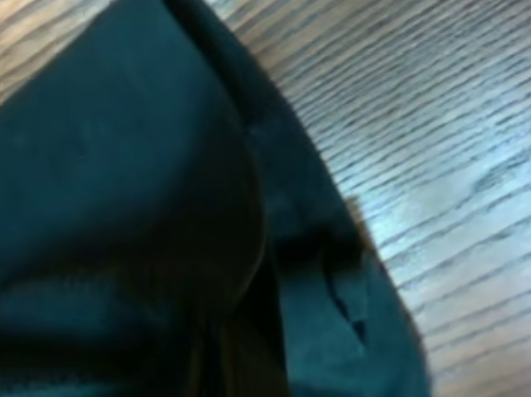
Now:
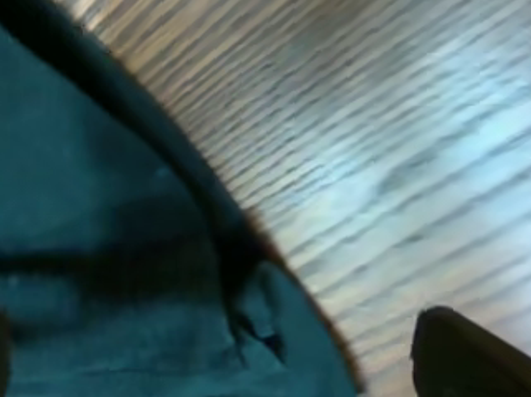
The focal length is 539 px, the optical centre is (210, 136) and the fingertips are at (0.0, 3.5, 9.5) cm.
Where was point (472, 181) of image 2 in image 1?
out of view
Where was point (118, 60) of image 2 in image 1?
[255, 57]
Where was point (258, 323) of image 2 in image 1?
[354, 307]
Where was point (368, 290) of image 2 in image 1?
[448, 285]
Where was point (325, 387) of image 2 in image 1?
[399, 377]
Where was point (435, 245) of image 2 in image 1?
[518, 244]
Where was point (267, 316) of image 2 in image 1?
[365, 302]
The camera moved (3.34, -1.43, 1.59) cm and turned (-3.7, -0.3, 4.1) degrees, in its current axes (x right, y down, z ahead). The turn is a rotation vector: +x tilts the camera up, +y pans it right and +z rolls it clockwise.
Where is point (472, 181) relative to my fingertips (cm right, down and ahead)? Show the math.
Same point in image 1: out of view, so can't triangulate
Depth ≈ 13.0 cm
Right of the camera = (x - centre x) × depth / focal length = (472 - 210) × 13.0 / 539 = 6.3 cm
Down from the camera = (y - centre y) × depth / focal length = (181 - 136) × 13.0 / 539 = 1.1 cm
From the fingertips = (right, down, depth) - fingertips = (6.3, 1.1, 13.0) - (0.0, 3.5, 9.5) = (6.3, -2.4, 3.5) cm
Between the fingers? no
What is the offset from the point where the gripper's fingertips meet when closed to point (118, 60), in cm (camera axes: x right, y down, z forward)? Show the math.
Same point in image 1: (255, 57)
Lens distortion: small
Without the rotation = (255, 57) rotated by (3.7, 0.3, -4.1) degrees = (251, 18)
Shift in x = 251 - 118 = 133 px
Pixels from centre = 251 - 210 = 41 px
Depth = (focal length × move right - pixels from centre × move ahead) / shift = (539 × 3.34 - 41 × 1.59) / 133 = (1800.26 - 65.19) / 133 = 1735.07 / 133 = 13.0 cm
Right of the camera = (x - centre x) × depth / focal length = (118 - 210) × 13.0 / 539 = -2.2 cm
Down from the camera = (y - centre y) × depth / focal length = (60 - 136) × 13.0 / 539 = -1.8 cm
From the fingertips = (right, down, depth) - fingertips = (-2.2, -1.8, 13.0) - (0.0, 3.5, 9.5) = (-2.2, -5.3, 3.5) cm
Between the fingers? no
